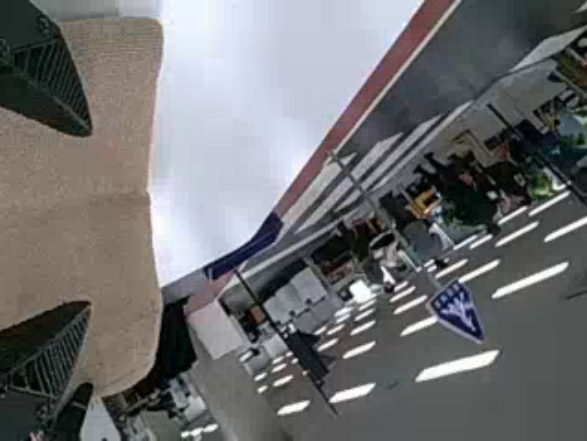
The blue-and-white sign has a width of 0.44 meters.
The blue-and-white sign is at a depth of 3.15 meters.
